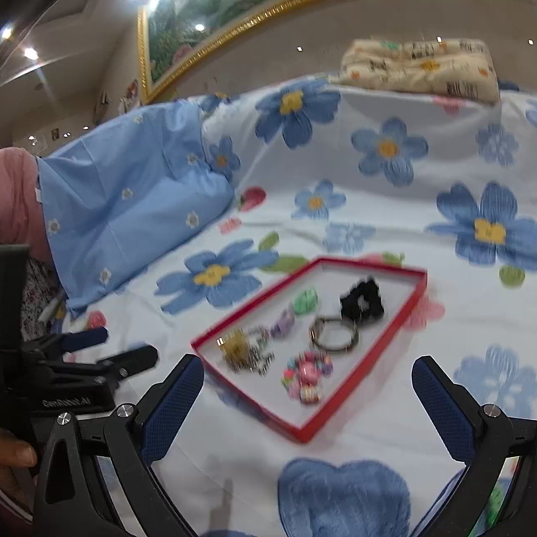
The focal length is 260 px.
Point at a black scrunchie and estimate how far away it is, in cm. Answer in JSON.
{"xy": [361, 306], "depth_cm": 33.9}
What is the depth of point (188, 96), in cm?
100.0
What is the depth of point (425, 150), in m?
0.484
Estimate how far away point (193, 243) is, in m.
0.679
